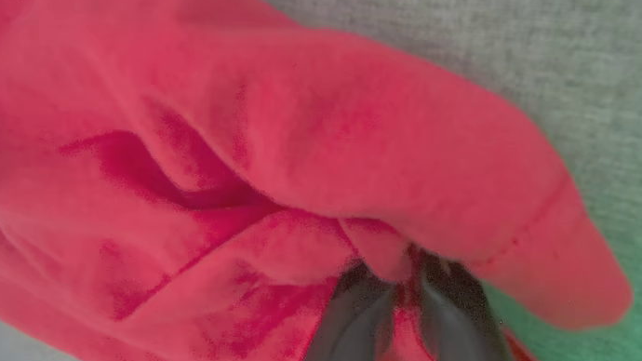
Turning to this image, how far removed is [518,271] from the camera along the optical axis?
7.1 cm

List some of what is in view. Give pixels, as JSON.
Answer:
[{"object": "garment", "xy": [173, 108]}]

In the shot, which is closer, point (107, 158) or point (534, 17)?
point (534, 17)

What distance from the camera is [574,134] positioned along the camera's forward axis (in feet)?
0.231

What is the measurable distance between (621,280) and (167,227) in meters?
0.086

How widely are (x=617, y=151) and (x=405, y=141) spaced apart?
0.035 metres

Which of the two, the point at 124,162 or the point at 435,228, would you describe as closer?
the point at 435,228

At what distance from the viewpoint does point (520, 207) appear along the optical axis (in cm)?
6.6

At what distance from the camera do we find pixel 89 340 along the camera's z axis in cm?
14.8

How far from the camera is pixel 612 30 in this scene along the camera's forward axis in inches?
2.48

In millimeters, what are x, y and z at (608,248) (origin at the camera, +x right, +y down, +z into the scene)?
(48, 12, 72)

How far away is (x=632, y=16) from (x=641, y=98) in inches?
0.50

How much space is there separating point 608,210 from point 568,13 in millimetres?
33

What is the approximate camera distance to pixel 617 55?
0.208ft

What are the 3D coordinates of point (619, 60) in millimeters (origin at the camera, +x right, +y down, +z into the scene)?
(46, -18, 64)

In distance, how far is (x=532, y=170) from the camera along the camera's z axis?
66 mm

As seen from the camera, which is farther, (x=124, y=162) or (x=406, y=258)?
(x=124, y=162)

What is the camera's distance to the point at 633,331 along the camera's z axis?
7.5 cm
